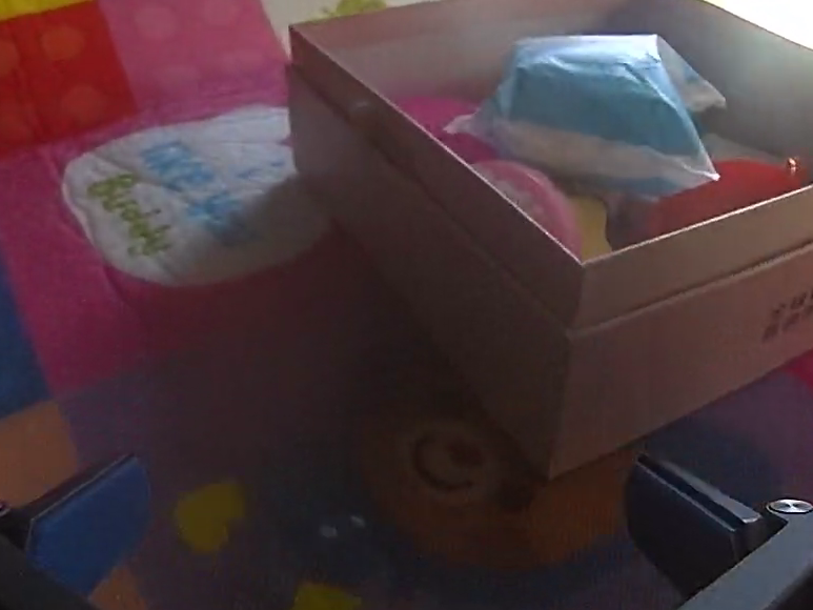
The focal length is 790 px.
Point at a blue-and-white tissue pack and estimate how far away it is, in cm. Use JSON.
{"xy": [604, 114], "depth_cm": 23.4}
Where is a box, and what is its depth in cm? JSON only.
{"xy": [575, 356], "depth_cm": 17.8}
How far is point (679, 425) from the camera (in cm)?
21.5
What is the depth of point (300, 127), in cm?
32.3
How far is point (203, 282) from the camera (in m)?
0.279
